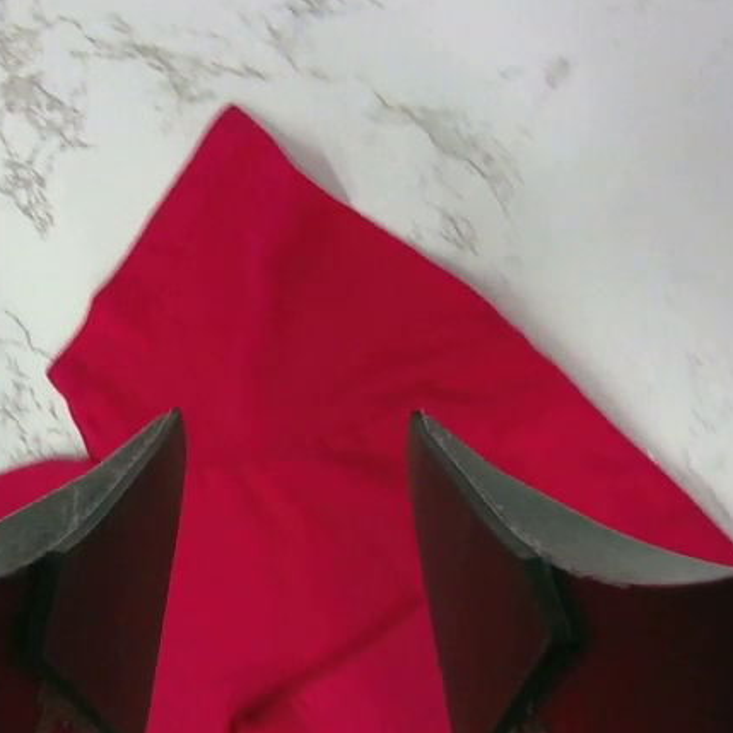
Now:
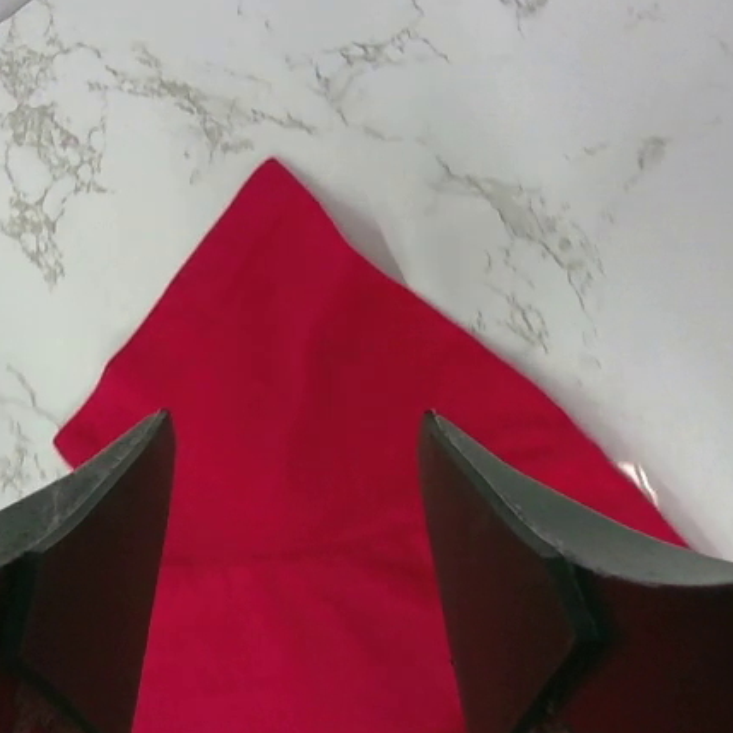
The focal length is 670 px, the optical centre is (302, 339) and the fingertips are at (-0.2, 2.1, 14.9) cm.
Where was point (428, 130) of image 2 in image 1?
[365, 69]
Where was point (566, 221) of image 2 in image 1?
[487, 138]
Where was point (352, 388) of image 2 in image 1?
[309, 302]
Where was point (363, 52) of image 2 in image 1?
[307, 5]
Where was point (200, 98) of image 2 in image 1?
[168, 57]
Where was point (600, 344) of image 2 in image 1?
[522, 245]
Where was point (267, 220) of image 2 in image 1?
[229, 160]
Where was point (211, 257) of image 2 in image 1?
[181, 196]
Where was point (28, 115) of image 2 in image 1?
[17, 84]
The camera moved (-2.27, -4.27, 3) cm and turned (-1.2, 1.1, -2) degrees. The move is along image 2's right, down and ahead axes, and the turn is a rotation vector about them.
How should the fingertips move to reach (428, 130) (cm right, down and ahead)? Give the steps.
Same point in image 1: (365, 69)
Lens distortion: small
Without the rotation = (365, 69) rotated by (1.2, -1.1, 2) degrees = (362, 55)
Parallax in y = 55 − 130 = -75 px
Pixels from centre = 55 − 339 = -284 px
Depth = (focal length × move down − pixels from centre × move ahead) ÷ parallax = (670 × (-4.27) − (-284) × 3) ÷ (-75) = (-2860.9 − (-852)) ÷ (-75) = -2008.9 ÷ (-75) = 26.8 cm
Right of the camera = (x − centre x) × depth ÷ focal length = (428 − 302) × 26.8 ÷ 670 = 5.0 cm
Down from the camera = (y − centre y) × depth ÷ focal length = (130 − 339) × 26.8 ÷ 670 = -8.4 cm
From the fingertips = (right, down, depth) − fingertips = (5.0, -8.4, 26.8) − (-0.2, 2.1, 14.9) = (5.2, -10.5, 11.9) cm
Would closing now pinch that exact spot? no
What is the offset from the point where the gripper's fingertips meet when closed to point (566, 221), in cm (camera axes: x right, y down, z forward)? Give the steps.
Same point in image 1: (487, 138)
Lens distortion: small
Without the rotation = (487, 138) rotated by (1.2, -1.1, 2) degrees = (482, 130)
Parallax in y = 130 − 221 = -91 px
Pixels from centre = 130 − 339 = -209 px
Depth = (focal length × move down − pixels from centre × move ahead) ÷ parallax = (670 × (-4.27) − (-209) × 3) ÷ (-91) = (-2860.9 − (-627)) ÷ (-91) = -2233.9 ÷ (-91) = 24.5 cm
Right of the camera = (x − centre x) × depth ÷ focal length = (566 − 302) × 24.5 ÷ 670 = 9.7 cm
Down from the camera = (y − centre y) × depth ÷ focal length = (221 − 339) × 24.5 ÷ 670 = -4.3 cm
From the fingertips = (right, down, depth) − fingertips = (9.7, -4.3, 24.5) − (-0.2, 2.1, 14.9) = (9.9, -6.4, 9.6) cm
Would closing now pinch that exact spot? no
